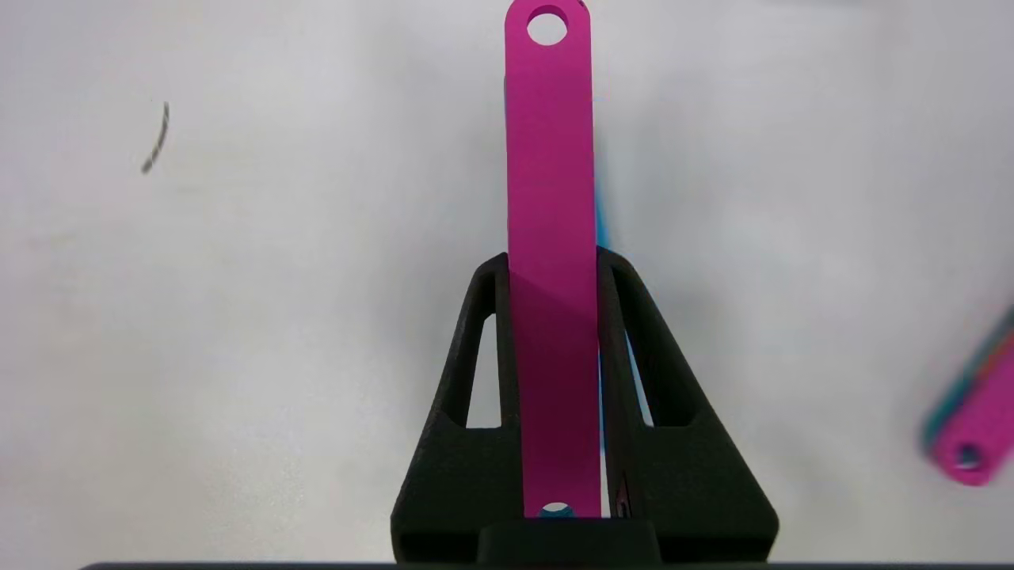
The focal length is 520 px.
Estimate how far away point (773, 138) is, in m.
0.195
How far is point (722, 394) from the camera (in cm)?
18.1
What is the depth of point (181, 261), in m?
0.187
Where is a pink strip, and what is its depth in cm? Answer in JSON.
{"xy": [550, 159], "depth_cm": 12.2}
